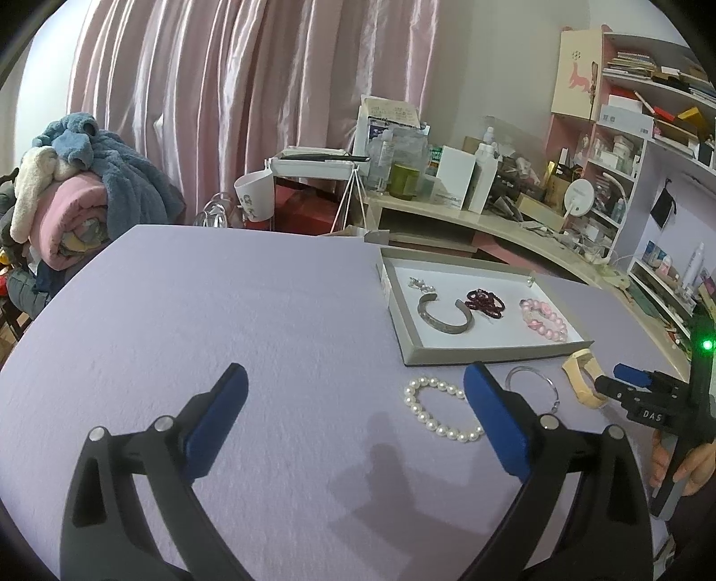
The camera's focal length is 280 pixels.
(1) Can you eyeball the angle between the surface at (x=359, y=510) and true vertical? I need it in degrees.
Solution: 90°
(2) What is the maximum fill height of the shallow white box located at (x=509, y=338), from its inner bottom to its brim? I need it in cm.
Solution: 2.5 cm
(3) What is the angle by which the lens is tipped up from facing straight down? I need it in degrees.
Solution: 56°
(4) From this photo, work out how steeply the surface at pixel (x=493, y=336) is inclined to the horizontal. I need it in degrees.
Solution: 1°
